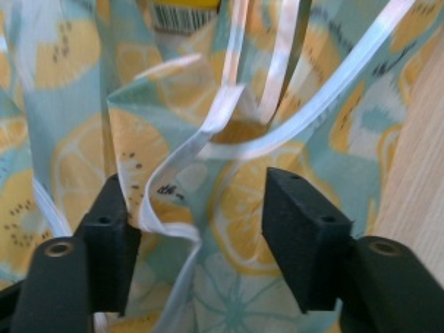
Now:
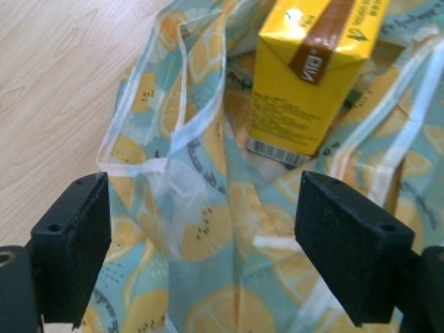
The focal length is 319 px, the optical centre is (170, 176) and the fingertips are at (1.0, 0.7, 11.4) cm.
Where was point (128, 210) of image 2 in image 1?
[6, 92]
